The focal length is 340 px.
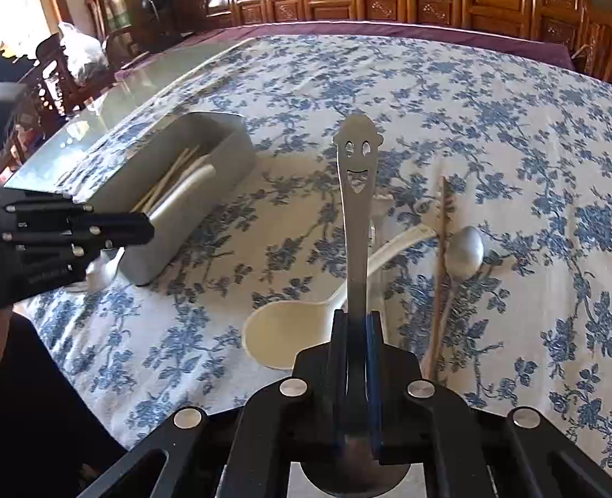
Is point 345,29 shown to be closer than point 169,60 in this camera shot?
No

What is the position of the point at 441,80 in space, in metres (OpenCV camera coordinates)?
(0.205, -0.265, 0.453)

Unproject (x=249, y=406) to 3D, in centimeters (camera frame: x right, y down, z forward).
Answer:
(-1.5, 3.8, 7.6)

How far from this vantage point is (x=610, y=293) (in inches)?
7.54

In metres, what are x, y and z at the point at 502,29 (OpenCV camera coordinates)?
(0.689, -0.808, 0.891)

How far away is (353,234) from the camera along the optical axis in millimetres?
123

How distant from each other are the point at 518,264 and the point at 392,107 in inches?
10.96

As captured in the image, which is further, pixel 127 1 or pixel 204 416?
pixel 127 1

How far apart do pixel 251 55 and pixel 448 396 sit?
0.798 m

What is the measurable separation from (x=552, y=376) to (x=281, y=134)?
0.391m

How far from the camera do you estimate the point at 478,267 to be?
23.5 centimetres

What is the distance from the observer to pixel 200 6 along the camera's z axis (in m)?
1.559

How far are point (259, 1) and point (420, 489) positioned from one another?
6.129ft

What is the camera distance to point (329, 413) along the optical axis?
76 millimetres

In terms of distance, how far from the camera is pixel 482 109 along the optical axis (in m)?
0.384

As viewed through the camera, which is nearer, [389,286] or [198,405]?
[198,405]

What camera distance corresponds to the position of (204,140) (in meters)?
0.424

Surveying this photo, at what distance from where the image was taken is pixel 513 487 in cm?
5.0

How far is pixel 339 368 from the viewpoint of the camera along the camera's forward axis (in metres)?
0.091

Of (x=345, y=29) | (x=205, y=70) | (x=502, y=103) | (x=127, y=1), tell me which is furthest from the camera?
(x=127, y=1)

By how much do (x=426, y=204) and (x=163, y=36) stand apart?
6.602 feet

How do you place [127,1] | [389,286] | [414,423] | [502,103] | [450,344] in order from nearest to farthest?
1. [414,423]
2. [450,344]
3. [389,286]
4. [502,103]
5. [127,1]
